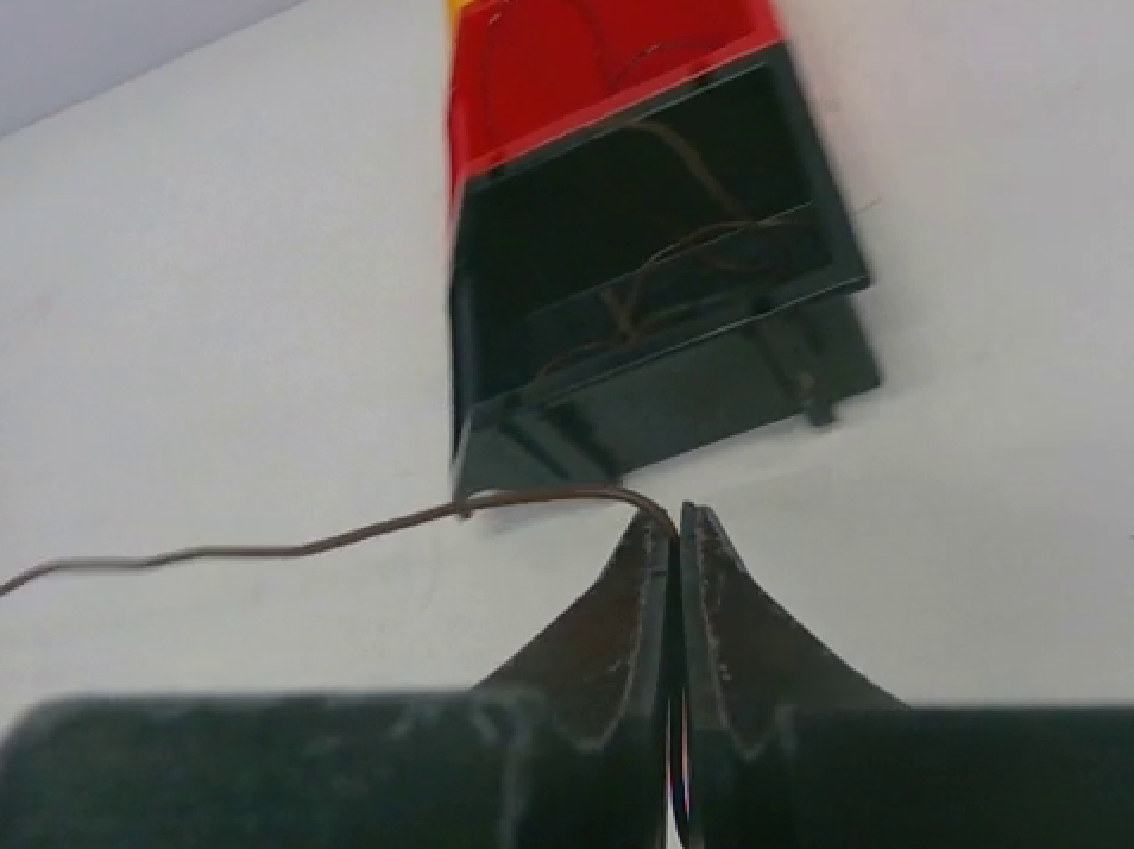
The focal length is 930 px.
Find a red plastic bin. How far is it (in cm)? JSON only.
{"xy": [650, 10], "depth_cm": 44.1}
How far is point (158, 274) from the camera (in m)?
0.574
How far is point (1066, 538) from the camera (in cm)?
29.3
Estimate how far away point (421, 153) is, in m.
0.528
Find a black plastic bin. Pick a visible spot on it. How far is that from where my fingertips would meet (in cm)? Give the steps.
Where the fingertips would meet: at (674, 526), depth ≈ 14.9 cm
Black plastic bin: at (662, 267), depth ≈ 40.9 cm
Forward = object depth − fingertip depth = 40.9 − 14.9 = 26.0 cm
Right of the fingertips ≈ -0.8 cm
Down from the fingertips ≈ -8.3 cm
Distance = √(forward² + right² + down²) = √(26.0² + (-0.8)² + (-8.3)²) = 27.3 cm
